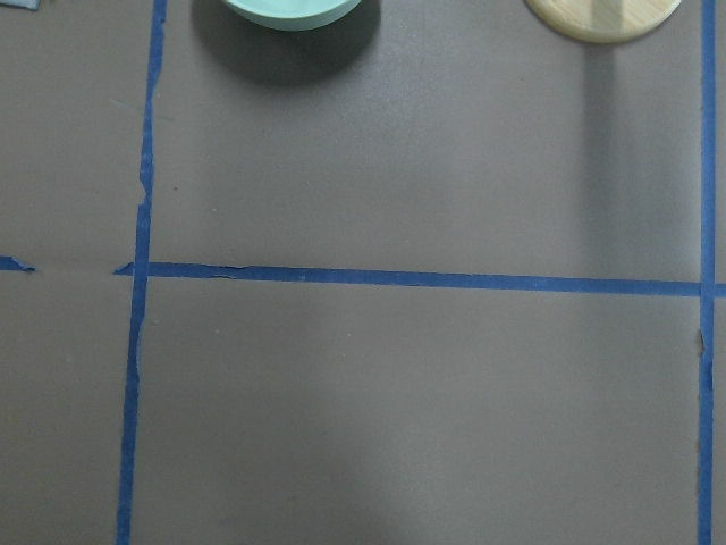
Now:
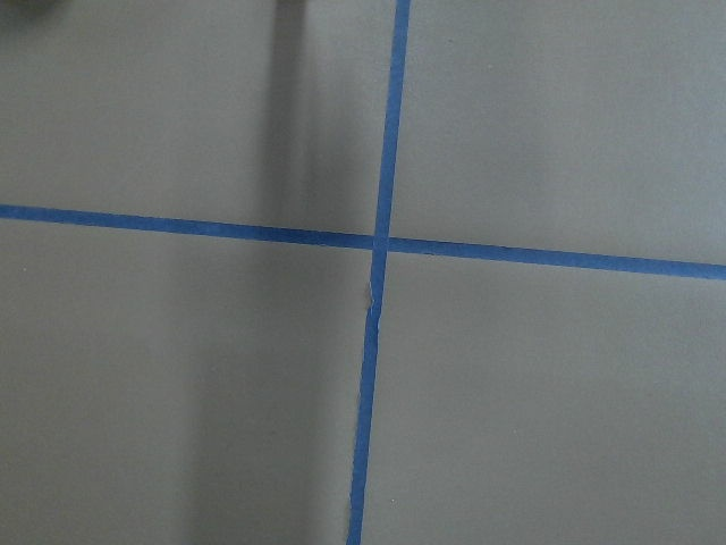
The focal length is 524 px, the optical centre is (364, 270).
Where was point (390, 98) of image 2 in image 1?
[705, 144]
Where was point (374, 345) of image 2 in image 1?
[710, 391]
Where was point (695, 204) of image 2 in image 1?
out of view
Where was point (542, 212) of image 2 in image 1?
out of view
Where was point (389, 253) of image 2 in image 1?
[716, 299]
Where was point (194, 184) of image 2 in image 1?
[517, 239]
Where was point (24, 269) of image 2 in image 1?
[346, 336]
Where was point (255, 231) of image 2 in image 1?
[583, 283]
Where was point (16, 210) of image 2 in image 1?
[332, 275]
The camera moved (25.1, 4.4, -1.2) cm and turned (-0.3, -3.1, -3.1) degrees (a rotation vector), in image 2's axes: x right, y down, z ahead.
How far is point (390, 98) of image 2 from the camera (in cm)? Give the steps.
Match in image 1: (705, 144)
Lens distortion: small
With the camera's turn undone = (705, 144) rotated by (0.3, 3.1, 3.1) degrees = (754, 156)
Parallax in x = 754 - 390 = 364 px
Pixels from centre = 754 - 364 = 390 px
Depth = (focal length * move right - pixels from centre * move ahead) / parallax = (524 * 25.1 - 390 * (-1.2)) / 364 = (13152.4 - (-468)) / 364 = 13620.4 / 364 = 37.4 cm
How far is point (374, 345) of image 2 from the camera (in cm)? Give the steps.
Match in image 1: (710, 391)
Lens distortion: small
With the camera's turn undone = (710, 391) rotated by (0.3, 3.1, 3.1) degrees = (744, 413)
Parallax in x = 744 - 374 = 370 px
Pixels from centre = 744 - 364 = 380 px
Depth = (focal length * move right - pixels from centre * move ahead) / parallax = (524 * 25.1 - 380 * (-1.2)) / 370 = (13152.4 - (-456)) / 370 = 13608.4 / 370 = 36.8 cm
